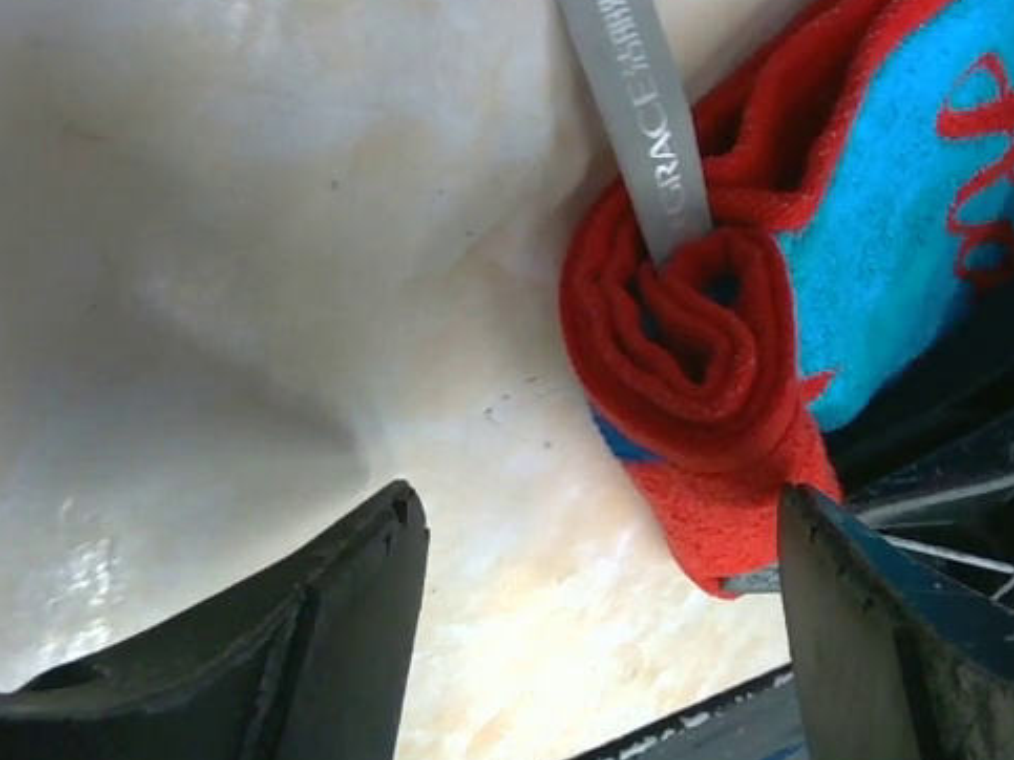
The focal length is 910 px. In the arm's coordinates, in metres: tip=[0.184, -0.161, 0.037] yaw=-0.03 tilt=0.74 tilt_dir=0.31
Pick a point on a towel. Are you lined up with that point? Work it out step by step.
Towel: pixel (920, 127)
Spot straight below the gripper: (489, 416)
Error right in the image ≈ 0.095 m
Error up in the image ≈ 0.039 m
Image right, in the arm's axes = (cos(yaw), sin(yaw)) = (cos(-0.03), sin(-0.03)) = (1.000, -0.030)
Image up, in the arm's axes = (-sin(yaw), cos(yaw)) = (0.030, 1.000)
Move = error right * image right + error up * image up = 0.095 * (1.000, -0.030) + 0.039 * (0.030, 1.000) = (0.096, 0.036) m
Goal = tip + move = (0.184, -0.161) + (0.096, 0.036) = (0.280, -0.125) m
Distance to move = sqrt(0.096^2 + 0.036^2) = 0.103 m
Lined up (within 0.02 m)? 0.103 >= 0.02, so no
